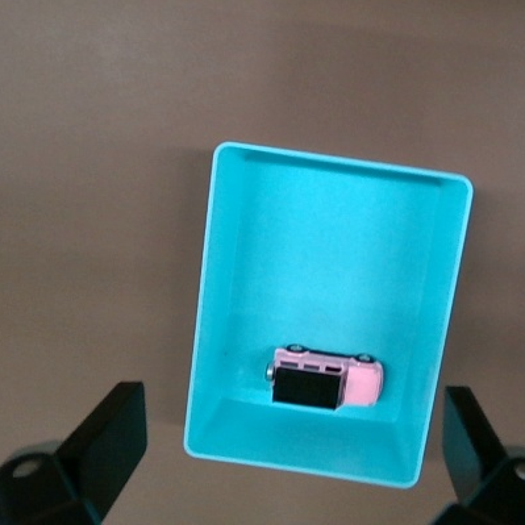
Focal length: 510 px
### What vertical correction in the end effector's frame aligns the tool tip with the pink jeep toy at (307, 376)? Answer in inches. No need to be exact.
6 inches down.

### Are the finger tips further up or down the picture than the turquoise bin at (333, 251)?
Down.

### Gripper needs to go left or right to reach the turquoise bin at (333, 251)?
Right.

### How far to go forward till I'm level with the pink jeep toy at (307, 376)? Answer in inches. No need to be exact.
About 14 inches.

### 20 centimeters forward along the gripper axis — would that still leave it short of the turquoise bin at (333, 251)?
Yes.

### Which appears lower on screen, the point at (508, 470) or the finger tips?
The point at (508, 470).

